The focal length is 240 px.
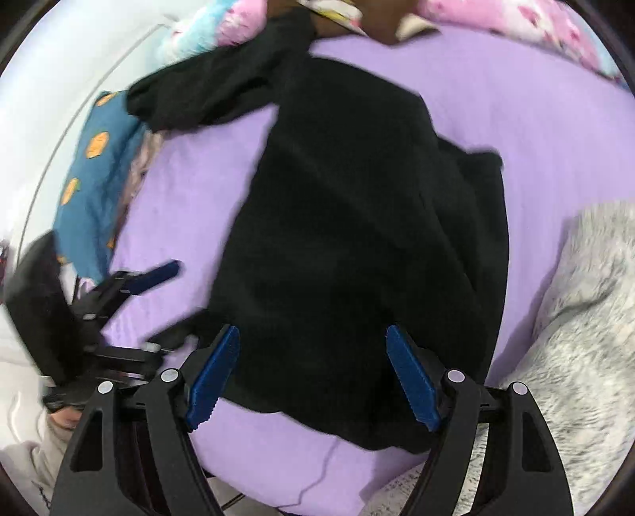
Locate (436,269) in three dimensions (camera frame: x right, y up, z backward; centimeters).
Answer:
(9.3, -0.1, -16.7)

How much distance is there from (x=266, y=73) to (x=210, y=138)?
18.7cm

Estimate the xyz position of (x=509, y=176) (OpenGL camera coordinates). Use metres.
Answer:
(0.246, 0.112, -0.215)

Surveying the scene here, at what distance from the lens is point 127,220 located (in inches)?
20.70

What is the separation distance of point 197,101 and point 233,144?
0.139 m

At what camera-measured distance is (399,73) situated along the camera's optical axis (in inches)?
12.64

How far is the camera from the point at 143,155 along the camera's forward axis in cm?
52.3

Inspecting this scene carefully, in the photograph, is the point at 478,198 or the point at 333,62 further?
the point at 333,62

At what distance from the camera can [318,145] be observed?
0.694 feet

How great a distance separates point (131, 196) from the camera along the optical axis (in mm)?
527

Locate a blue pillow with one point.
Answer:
(91, 179)

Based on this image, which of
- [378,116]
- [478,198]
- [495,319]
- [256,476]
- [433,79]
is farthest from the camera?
[433,79]

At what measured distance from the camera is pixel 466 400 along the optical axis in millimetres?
56

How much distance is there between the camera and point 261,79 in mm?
365

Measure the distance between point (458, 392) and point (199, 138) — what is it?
0.622m

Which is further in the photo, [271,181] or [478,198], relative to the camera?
[271,181]

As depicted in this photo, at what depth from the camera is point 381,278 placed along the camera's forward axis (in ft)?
0.602

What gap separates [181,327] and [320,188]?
153mm
